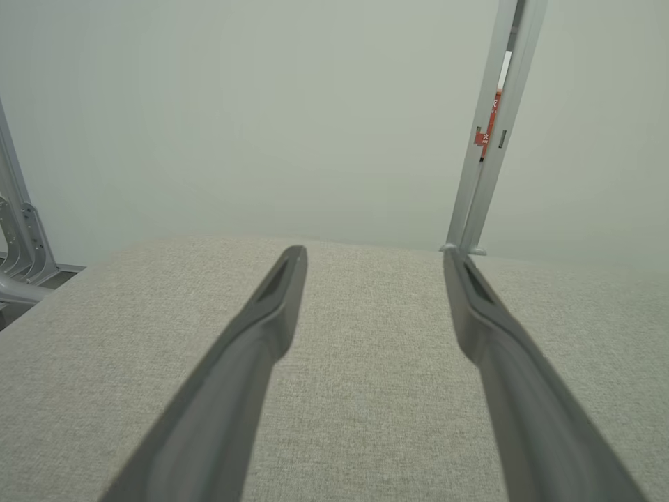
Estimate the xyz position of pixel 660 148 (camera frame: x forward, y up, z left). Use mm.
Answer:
(613, 210, -665)

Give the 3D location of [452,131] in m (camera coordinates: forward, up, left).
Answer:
(0.652, 0.240, -0.237)

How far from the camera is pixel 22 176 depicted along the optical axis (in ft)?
2.643

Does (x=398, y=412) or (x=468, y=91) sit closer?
(x=398, y=412)

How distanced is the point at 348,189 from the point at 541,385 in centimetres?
69.2

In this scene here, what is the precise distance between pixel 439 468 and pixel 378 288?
0.610ft

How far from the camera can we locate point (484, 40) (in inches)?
22.50

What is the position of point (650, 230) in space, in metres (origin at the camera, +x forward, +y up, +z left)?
(0.696, 0.046, -0.720)

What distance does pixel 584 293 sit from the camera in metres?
0.378

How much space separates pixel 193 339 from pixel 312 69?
53.8 cm

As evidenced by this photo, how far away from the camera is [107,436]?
0.225 m

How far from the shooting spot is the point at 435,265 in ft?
1.403

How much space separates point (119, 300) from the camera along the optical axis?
34.7 cm

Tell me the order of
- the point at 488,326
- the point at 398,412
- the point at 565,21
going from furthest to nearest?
the point at 565,21 → the point at 398,412 → the point at 488,326

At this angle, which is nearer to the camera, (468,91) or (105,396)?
(105,396)

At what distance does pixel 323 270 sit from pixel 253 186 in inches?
16.73

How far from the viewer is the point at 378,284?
37.4cm

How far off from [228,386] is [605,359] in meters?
0.347

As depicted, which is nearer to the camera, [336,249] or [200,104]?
[336,249]

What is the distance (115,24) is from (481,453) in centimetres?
85.4

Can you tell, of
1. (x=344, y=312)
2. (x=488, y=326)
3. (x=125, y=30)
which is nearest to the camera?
(x=488, y=326)

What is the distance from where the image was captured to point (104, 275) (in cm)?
39.2

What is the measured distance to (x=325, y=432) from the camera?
0.227 m
